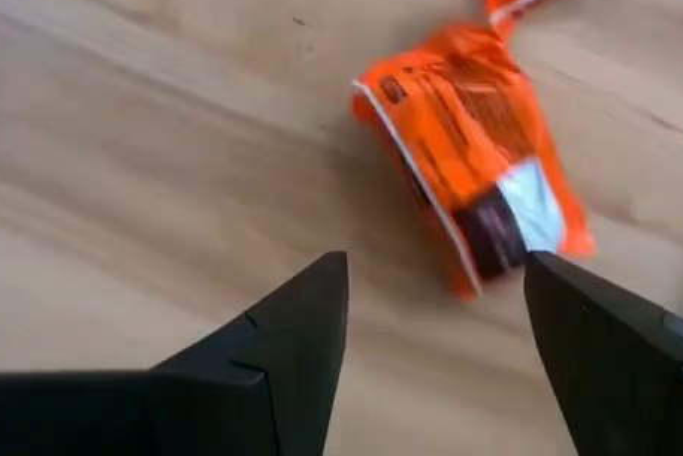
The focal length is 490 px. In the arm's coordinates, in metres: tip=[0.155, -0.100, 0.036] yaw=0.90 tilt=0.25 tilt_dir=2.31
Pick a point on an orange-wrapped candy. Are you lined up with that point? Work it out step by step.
Orange-wrapped candy: pixel (476, 156)
Where the gripper would land: (426, 234)
Offset right in the picture ≈ 0.013 m
Offset up in the picture ≈ 0.024 m
Picture right, in the arm's axes = (cos(yaw), sin(yaw)) = (cos(0.90), sin(0.90)) = (0.622, 0.783)
Picture up, in the arm's axes = (-sin(yaw), cos(yaw)) = (-0.783, 0.622)
Move = offset right × picture right + offset up × picture up = 0.013 × (0.622, 0.783) + 0.024 × (-0.783, 0.622) = (-0.011, 0.025) m
New position = tip + move = (0.155, -0.100) + (-0.011, 0.025) = (0.144, -0.075) m
Length of the move = √((-0.011)² + 0.025²) = 0.027 m
Lined up (within 0.02 m)? 0.027 ≥ 0.02, so no
